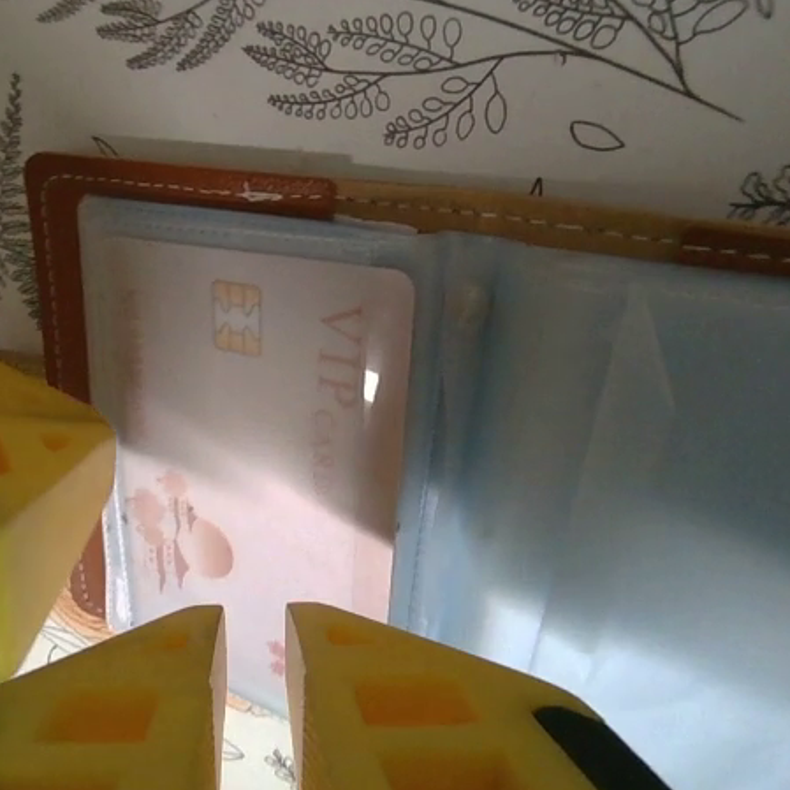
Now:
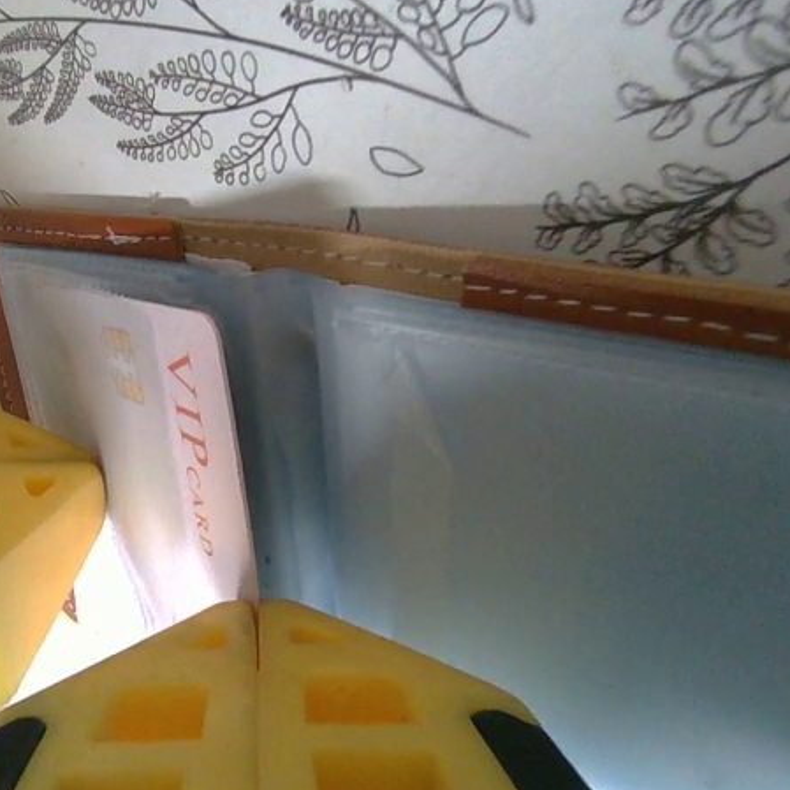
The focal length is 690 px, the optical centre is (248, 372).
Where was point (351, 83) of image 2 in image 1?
[564, 58]
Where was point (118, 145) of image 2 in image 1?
[270, 99]
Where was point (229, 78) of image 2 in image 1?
[426, 42]
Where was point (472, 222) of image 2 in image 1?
[665, 197]
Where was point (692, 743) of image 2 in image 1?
out of view
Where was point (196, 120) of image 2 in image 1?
[375, 80]
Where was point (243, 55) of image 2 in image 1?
[448, 21]
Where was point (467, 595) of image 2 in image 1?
[608, 549]
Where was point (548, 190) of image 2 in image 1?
[749, 171]
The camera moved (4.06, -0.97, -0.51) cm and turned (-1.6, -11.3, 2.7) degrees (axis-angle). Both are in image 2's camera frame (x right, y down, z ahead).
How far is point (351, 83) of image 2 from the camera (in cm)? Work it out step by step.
In image 1: (564, 58)
Lens distortion: small
Without the rotation = (564, 58) rotated by (1.6, 11.3, -2.7) degrees = (735, -26)
Parallax in x = 735 - 351 = 384 px
Pixels from centre = 735 - 248 = 487 px
Depth = (focal length * move right - pixels from centre * move ahead) / parallax = (690 * 4.06 - 487 * (-0.51)) / 384 = (2801.4 - (-248.37)) / 384 = 3049.77 / 384 = 7.9 cm
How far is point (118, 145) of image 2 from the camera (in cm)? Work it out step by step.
In image 1: (270, 99)
Lens distortion: small
Without the rotation = (270, 99) rotated by (1.6, 11.3, -2.7) degrees = (396, 65)
Parallax in x = 396 - 118 = 278 px
Pixels from centre = 396 - 248 = 148 px
Depth = (focal length * move right - pixels from centre * move ahead) / parallax = (690 * 4.06 - 148 * (-0.51)) / 278 = (2801.4 - (-75.48)) / 278 = 2876.88 / 278 = 10.3 cm
